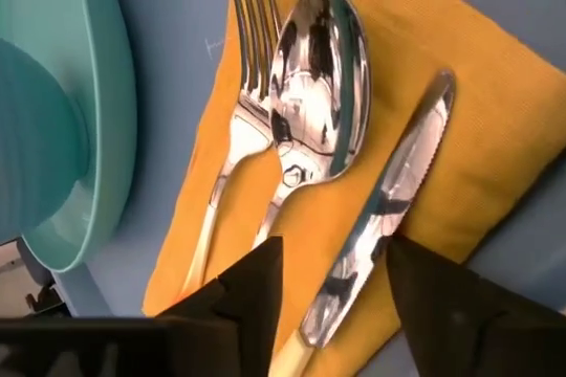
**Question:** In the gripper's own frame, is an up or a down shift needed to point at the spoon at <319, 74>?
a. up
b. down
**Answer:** a

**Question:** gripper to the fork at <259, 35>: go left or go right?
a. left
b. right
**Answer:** a

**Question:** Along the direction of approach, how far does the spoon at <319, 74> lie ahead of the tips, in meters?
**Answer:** 0.005m

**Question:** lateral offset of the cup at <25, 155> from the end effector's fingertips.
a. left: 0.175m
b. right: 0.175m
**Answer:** a

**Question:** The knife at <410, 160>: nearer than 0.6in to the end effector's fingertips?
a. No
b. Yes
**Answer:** a

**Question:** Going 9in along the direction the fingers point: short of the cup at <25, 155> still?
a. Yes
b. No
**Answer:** b

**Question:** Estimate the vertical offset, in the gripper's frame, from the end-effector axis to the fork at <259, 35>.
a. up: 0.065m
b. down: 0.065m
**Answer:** a

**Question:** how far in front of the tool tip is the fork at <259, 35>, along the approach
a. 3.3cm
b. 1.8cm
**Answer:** a

